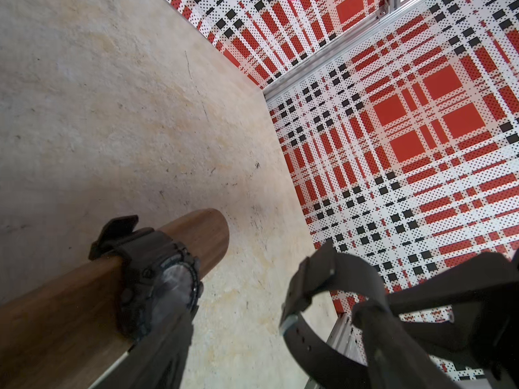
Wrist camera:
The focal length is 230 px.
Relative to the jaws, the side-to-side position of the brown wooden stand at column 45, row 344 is 3.6 inches to the left.
